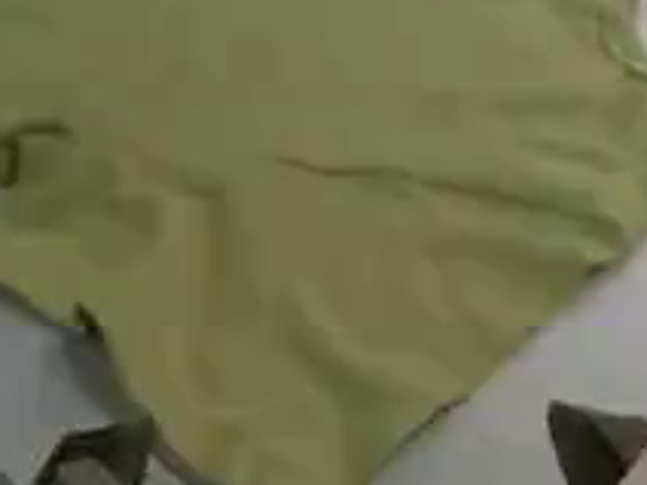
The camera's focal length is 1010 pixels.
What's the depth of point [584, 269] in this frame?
Looks like 31.4 cm.
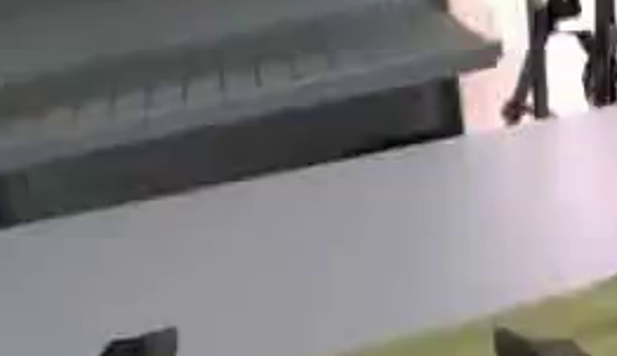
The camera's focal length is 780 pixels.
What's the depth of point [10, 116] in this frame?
Looks like 123.0 cm.
